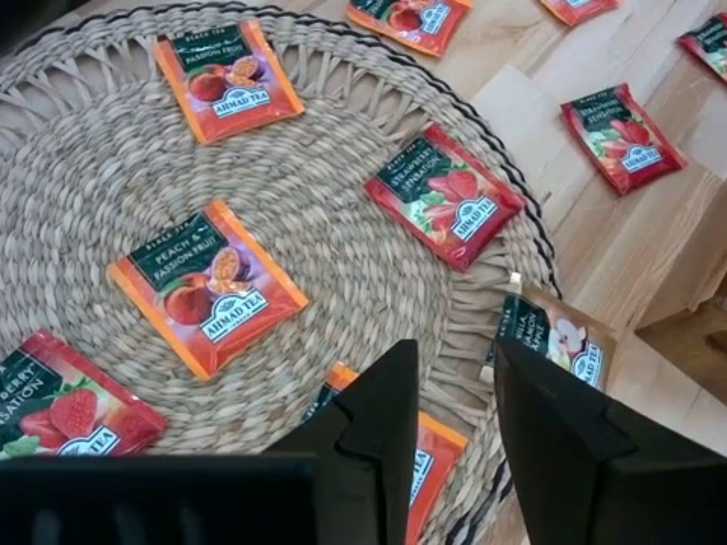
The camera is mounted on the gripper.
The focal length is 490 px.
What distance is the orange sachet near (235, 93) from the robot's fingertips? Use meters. 0.248 m in a straight line.
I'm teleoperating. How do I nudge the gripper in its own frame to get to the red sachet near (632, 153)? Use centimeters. Shift 13.6 cm to the right, 2.1 cm up and 24.3 cm forward.
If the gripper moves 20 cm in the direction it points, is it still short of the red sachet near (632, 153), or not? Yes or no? yes
